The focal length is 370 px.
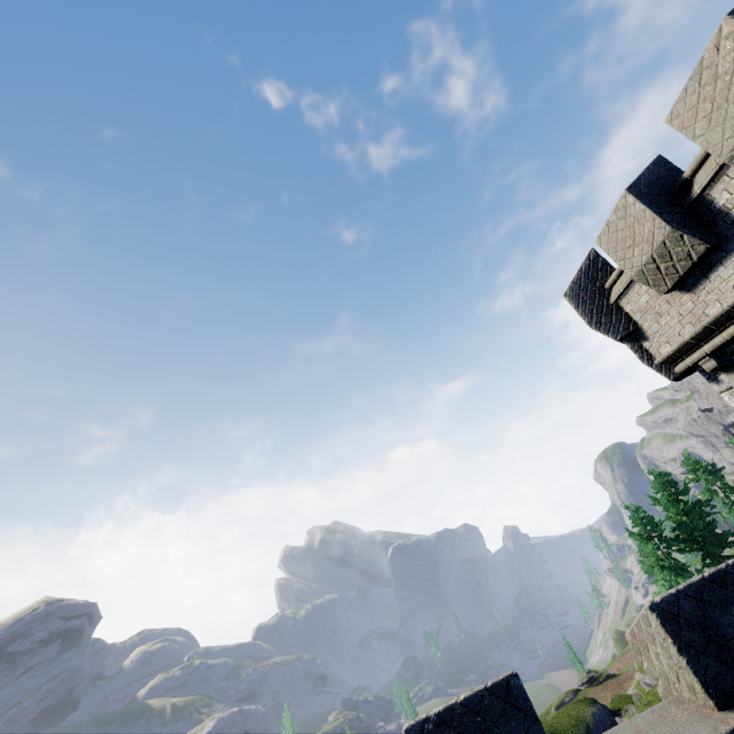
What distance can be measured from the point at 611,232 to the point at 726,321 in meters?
2.65

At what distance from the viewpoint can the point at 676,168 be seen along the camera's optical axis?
709 cm

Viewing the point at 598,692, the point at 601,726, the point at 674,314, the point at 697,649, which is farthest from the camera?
the point at 598,692

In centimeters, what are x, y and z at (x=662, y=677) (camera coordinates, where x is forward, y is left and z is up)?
(438, -352, -370)

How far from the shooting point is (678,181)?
658 centimetres

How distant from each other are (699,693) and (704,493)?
174 ft

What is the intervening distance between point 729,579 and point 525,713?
2.72m

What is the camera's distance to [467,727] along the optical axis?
3783 millimetres

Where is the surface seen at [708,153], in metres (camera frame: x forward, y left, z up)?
(6.00, -5.57, 3.49)

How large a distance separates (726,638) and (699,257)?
5.82 m

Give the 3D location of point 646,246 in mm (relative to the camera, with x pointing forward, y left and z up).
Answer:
(7035, -5353, 2319)

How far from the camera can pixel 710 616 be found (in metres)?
3.98

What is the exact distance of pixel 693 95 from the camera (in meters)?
5.41

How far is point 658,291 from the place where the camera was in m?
7.39

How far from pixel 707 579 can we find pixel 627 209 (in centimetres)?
632

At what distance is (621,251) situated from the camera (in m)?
7.62

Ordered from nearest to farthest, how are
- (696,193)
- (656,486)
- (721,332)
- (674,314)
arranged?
1. (696,193)
2. (721,332)
3. (674,314)
4. (656,486)

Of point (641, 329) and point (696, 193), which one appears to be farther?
point (641, 329)

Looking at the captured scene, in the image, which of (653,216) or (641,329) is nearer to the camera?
(653,216)

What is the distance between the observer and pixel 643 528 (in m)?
35.5

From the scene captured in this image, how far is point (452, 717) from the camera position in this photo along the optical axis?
3832 millimetres

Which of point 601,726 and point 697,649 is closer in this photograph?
point 697,649

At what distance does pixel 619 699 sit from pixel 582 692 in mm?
37378
